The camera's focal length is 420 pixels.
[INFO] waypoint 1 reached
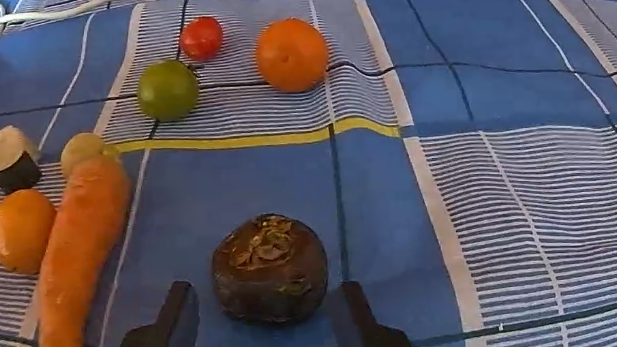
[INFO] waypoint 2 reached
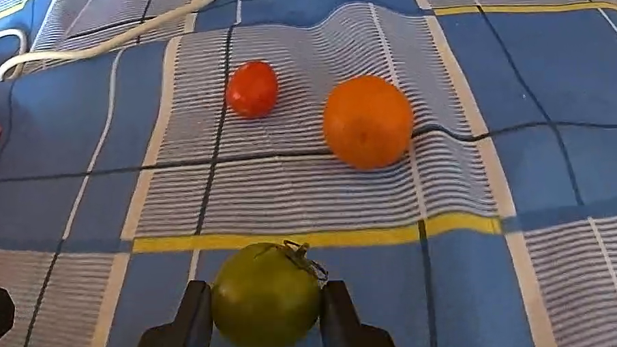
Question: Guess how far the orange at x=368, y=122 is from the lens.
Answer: 16.1 centimetres

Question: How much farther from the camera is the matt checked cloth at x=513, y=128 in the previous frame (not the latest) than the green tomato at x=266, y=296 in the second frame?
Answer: 8.1 centimetres

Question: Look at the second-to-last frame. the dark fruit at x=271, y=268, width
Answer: 4.0 centimetres

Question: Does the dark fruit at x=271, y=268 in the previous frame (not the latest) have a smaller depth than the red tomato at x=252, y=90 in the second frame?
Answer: yes

